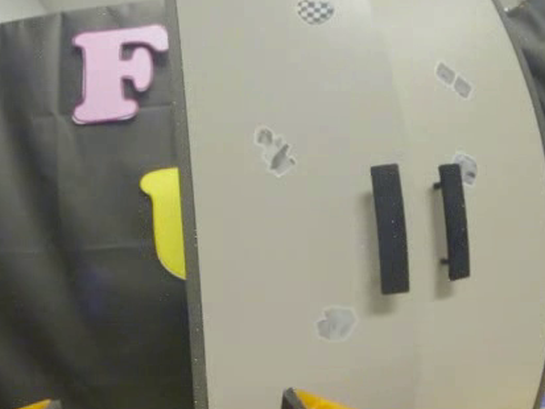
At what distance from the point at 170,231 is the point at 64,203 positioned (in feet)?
0.960

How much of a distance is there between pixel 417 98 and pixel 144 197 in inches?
29.22

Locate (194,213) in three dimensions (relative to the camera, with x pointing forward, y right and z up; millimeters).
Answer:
(484, -90, -12)

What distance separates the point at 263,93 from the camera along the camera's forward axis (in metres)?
0.486

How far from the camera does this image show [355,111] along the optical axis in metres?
0.483

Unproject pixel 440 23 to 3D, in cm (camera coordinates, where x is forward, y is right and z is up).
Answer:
(53.9, 26.5, 29.0)

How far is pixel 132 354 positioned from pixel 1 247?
47.3cm

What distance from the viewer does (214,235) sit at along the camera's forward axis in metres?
0.475

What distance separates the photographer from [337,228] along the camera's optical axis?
46.7 cm

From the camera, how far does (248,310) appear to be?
0.465 m

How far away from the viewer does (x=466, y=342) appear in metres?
0.480

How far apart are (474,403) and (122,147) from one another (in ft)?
3.303

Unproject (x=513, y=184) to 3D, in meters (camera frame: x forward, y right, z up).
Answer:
(0.510, 0.335, 0.027)

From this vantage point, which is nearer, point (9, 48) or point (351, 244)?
point (351, 244)

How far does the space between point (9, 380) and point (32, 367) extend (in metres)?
0.090

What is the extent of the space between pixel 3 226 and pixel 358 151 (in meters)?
0.925

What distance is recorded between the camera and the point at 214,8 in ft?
1.664

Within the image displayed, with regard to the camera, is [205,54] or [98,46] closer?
[205,54]

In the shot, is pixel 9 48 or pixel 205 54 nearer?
pixel 205 54

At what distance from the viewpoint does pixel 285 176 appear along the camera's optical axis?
474mm

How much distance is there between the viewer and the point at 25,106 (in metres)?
1.000
